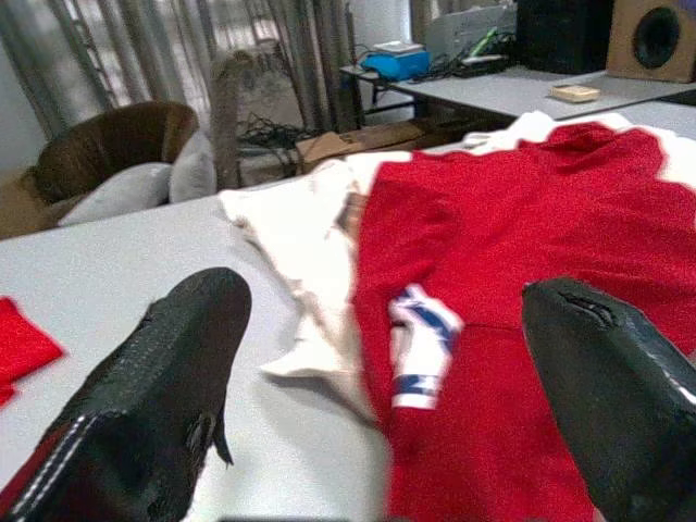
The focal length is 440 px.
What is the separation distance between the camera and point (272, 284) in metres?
0.421

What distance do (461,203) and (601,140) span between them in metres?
0.206

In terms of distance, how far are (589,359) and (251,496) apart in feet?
0.695

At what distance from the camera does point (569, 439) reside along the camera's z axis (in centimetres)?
8.2

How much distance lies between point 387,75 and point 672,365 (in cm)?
141.4

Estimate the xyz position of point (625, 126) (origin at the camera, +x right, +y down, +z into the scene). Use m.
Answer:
(0.410, -0.204, 0.654)

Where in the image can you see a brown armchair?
(110, 141)

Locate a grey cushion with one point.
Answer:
(141,185)

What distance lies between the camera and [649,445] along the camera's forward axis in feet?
0.203

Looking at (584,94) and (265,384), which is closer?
(265,384)

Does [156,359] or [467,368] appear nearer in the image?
[156,359]

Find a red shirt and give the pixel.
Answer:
(522, 273)

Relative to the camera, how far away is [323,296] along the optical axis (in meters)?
0.333

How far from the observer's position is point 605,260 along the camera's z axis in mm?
239

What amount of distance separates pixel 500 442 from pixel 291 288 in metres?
0.260

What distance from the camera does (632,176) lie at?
1.192 ft

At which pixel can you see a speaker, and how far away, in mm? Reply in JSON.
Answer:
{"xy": [654, 39], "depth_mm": 861}

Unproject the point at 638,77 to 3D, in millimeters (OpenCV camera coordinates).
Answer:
(598, -386, 911)

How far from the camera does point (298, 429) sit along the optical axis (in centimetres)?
26.7

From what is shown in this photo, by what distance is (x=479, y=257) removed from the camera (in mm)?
294
